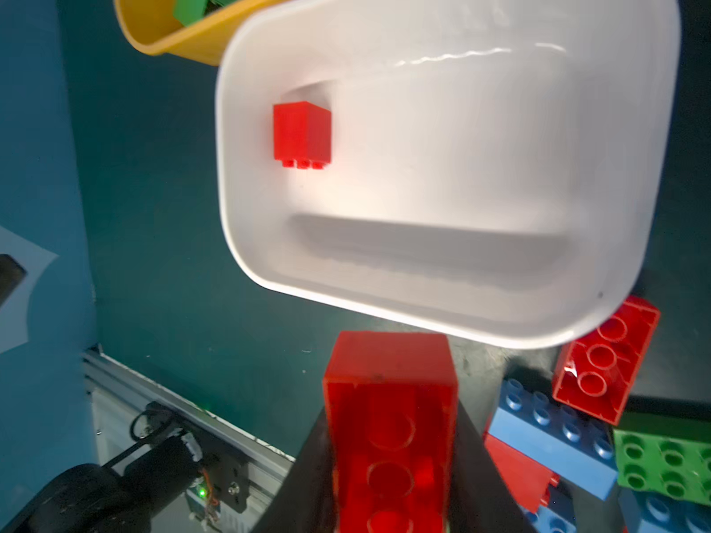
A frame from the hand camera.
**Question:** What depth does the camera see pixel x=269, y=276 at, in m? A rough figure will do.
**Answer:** 0.21 m.

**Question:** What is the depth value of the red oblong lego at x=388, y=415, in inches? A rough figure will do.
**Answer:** 3 in.

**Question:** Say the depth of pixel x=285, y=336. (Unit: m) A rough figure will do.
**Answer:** 0.31 m.

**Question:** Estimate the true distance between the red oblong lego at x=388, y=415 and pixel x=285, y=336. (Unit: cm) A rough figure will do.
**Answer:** 25 cm.

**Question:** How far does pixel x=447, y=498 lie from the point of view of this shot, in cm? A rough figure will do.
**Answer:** 7 cm.

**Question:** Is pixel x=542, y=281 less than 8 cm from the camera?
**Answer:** Nope.

